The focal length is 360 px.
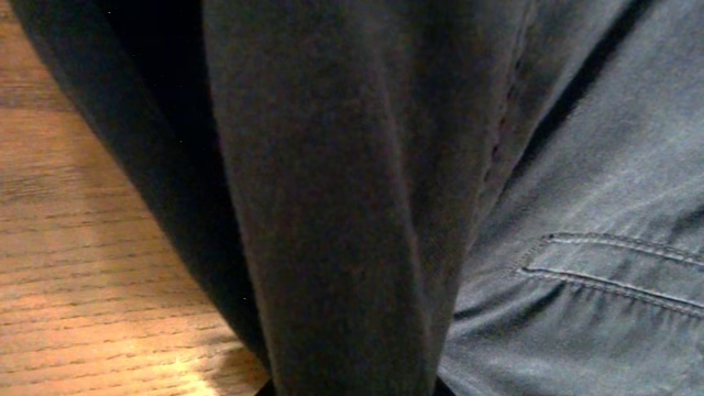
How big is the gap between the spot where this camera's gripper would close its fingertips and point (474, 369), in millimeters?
54

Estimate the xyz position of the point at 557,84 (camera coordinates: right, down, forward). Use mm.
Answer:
(56, -31, 97)

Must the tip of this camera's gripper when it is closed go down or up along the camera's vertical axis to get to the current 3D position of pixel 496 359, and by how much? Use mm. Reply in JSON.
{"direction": "down", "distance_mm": 21}

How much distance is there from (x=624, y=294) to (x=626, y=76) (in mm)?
75

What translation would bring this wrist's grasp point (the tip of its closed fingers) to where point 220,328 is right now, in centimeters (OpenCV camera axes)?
(-3.5, 0.1, 0.1)

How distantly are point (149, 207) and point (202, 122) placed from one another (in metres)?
0.023

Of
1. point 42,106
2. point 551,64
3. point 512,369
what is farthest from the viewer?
point 512,369

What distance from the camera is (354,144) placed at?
80mm

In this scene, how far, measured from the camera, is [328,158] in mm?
79

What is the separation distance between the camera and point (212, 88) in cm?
7.4

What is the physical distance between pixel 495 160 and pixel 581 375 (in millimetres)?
95

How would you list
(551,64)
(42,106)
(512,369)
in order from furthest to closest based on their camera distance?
(512,369)
(551,64)
(42,106)

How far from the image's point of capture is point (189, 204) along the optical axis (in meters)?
0.082

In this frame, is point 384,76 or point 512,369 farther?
point 512,369

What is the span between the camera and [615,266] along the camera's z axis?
122mm

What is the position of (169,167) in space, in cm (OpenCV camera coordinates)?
(-4.1, -0.7, 7.8)

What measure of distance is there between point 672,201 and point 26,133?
0.595 ft

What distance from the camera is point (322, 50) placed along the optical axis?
7.5 centimetres

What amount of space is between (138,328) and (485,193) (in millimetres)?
99

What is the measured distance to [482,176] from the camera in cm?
9.6

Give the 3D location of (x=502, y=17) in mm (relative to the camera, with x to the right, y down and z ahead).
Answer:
(35, -43, 85)

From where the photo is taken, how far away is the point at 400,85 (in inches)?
3.35

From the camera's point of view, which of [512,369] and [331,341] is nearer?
[331,341]

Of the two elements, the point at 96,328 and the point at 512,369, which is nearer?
the point at 96,328

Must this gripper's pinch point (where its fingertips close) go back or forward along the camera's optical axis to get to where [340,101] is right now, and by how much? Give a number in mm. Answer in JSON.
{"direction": "back", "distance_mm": 18}

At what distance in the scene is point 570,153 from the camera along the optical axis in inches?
4.09

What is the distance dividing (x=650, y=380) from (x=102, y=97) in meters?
0.207
